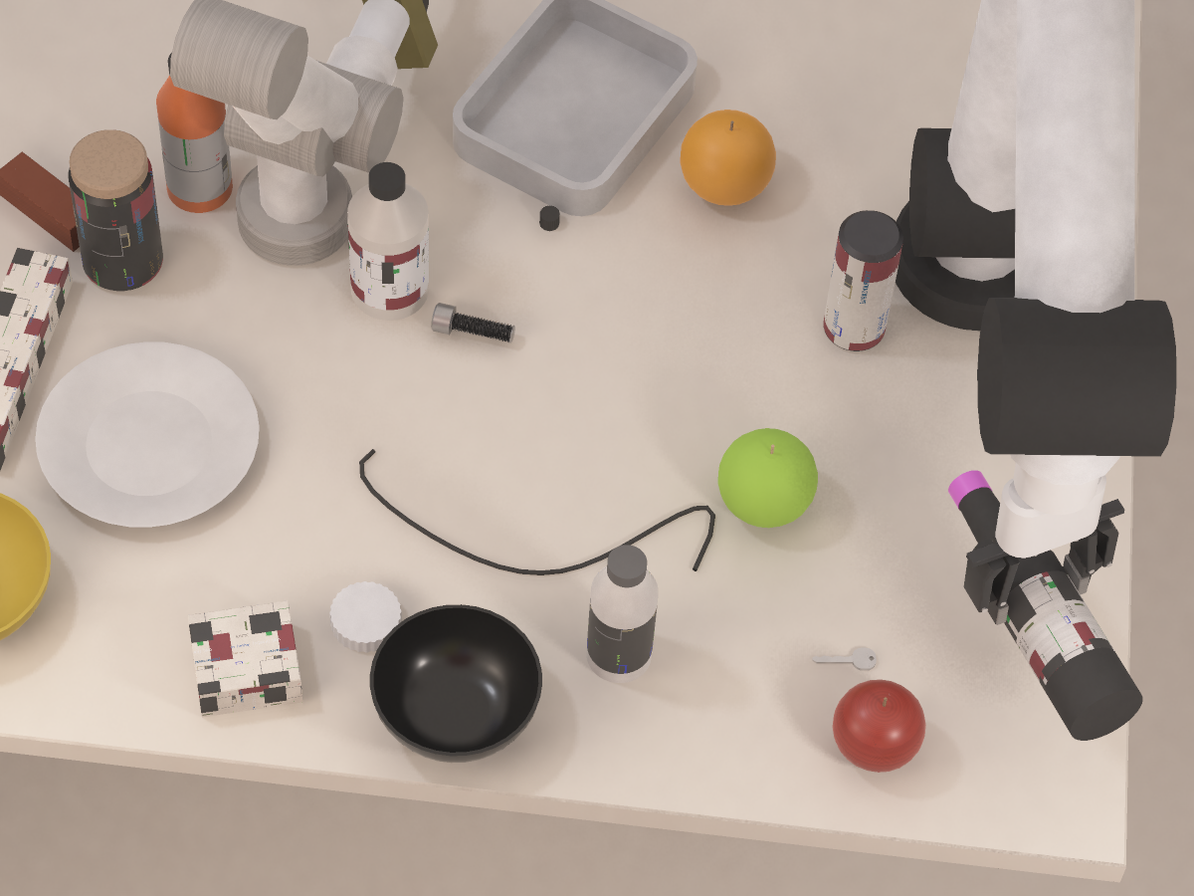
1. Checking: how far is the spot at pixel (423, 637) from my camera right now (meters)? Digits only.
2.46
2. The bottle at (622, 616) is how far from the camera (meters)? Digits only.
2.39
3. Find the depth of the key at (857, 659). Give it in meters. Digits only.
2.49
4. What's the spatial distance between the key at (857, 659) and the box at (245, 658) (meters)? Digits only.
0.48
